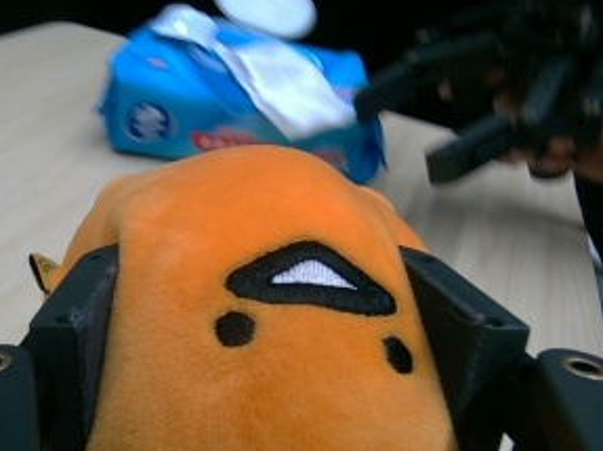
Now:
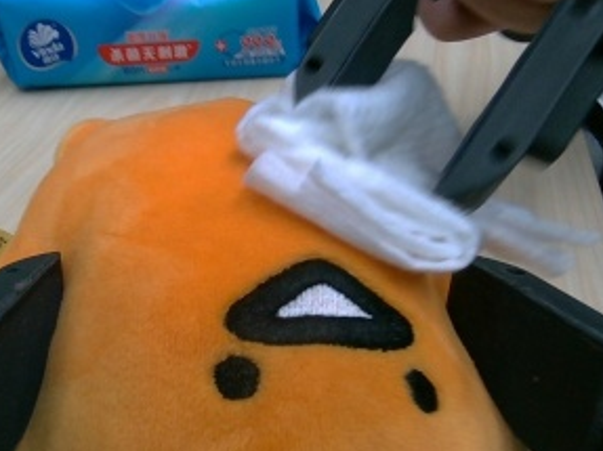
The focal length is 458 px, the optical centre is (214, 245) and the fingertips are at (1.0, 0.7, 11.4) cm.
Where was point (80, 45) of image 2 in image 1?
[179, 129]
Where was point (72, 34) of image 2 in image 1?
[173, 119]
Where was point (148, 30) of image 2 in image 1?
[235, 128]
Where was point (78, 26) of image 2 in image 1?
[180, 114]
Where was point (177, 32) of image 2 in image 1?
[261, 135]
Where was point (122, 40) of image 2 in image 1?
[213, 131]
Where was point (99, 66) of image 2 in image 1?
[189, 147]
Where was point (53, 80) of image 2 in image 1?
[147, 150]
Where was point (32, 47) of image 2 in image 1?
[135, 120]
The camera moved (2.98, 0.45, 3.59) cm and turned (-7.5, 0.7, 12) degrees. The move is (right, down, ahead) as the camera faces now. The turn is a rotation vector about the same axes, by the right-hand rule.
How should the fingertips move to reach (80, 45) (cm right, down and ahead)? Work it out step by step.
Match in image 1: (179, 129)
Lens distortion: small
Corrected for the turn = (179, 129) rotated by (7.5, -0.7, -12) degrees = (141, 74)
Disparity in x = 141 - 80 = 61 px
Pixels from centre = 141 - 214 = -73 px
Depth = (focal length * move right - pixels from centre * move ahead) / disparity = (458 * 2.98 - (-73) * 3.59) / 61 = (1364.84 - (-262.07)) / 61 = 1626.91 / 61 = 26.7 cm
Right of the camera: about -7.8 cm
Down from the camera: about -11.8 cm
Offset = (right, down, depth) - fingertips = (-7.8, -11.8, 26.7) - (1.0, 0.7, 11.4) = (-8.8, -12.5, 15.3) cm
If I closed now, would that point be between the fingertips? no
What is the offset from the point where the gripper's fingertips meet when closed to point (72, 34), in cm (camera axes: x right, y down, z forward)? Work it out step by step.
Match in image 1: (173, 119)
Lens distortion: small
Corrected for the turn = (173, 119) rotated by (7.5, -0.7, -12) degrees = (132, 65)
Disparity in x = 132 - 72 = 60 px
Pixels from centre = 132 - 214 = -82 px
Depth = (focal length * move right - pixels from centre * move ahead) / disparity = (458 * 2.98 - (-82) * 3.59) / 60 = (1364.84 - (-294.38)) / 60 = 1659.22 / 60 = 27.7 cm
Right of the camera: about -8.7 cm
Down from the camera: about -12.9 cm
Offset = (right, down, depth) - fingertips = (-8.7, -12.9, 27.7) - (1.0, 0.7, 11.4) = (-9.7, -13.6, 16.3) cm
If I closed now, would that point be between the fingertips? no
